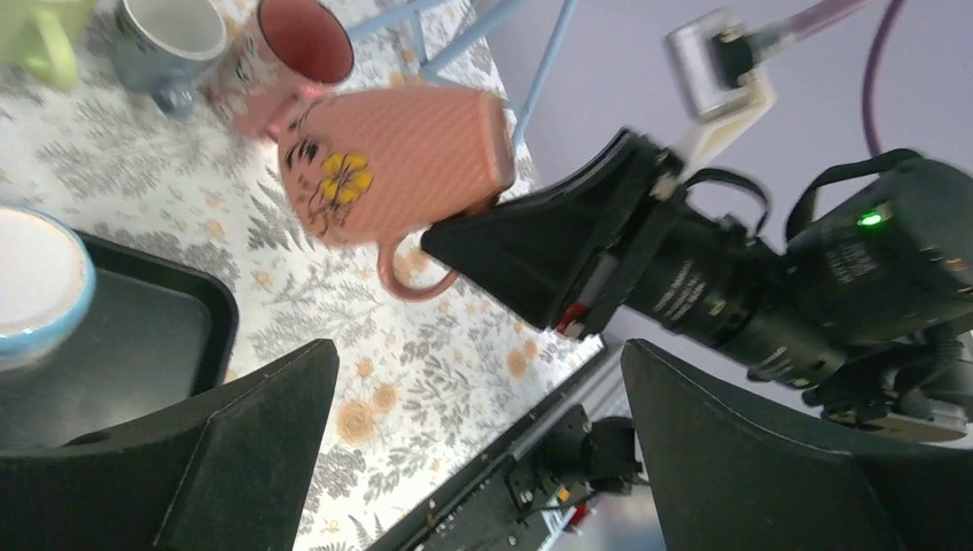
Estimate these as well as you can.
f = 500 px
| the yellow mug at 41,23 left/right from fingers | 10.8 inches to the left. |
| finger-to-black tray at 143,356 gap | 13.4 inches. |
| lateral correction for the small pink mug at 396,154 | 1.6 inches to the left. |
| the small pink mug at 396,154 depth (from camera) | 8.9 inches. |
